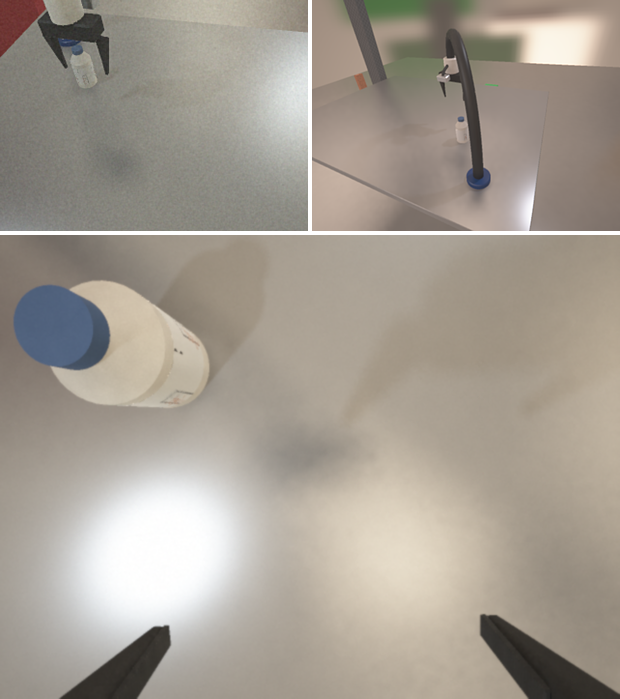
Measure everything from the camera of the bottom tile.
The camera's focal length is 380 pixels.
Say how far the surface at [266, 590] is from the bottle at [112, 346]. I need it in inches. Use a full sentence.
Measured point to point, the surface at [266, 590] and the bottle at [112, 346] are 8.0 inches apart.

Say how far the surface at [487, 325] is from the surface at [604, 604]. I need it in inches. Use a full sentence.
Measured point to point, the surface at [487, 325] and the surface at [604, 604] are 9.2 inches apart.

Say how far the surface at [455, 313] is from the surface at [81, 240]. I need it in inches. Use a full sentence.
Measured point to point, the surface at [455, 313] and the surface at [81, 240] are 10.2 inches apart.

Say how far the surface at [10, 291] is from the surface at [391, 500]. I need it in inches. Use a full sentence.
Measured point to point, the surface at [10, 291] and the surface at [391, 500] are 11.9 inches apart.

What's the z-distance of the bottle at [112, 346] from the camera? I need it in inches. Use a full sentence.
In this image, the depth of the bottle at [112, 346] is roughly 6.4 inches.

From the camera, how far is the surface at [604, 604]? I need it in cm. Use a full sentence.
The surface at [604, 604] is at a depth of 29.8 centimeters.

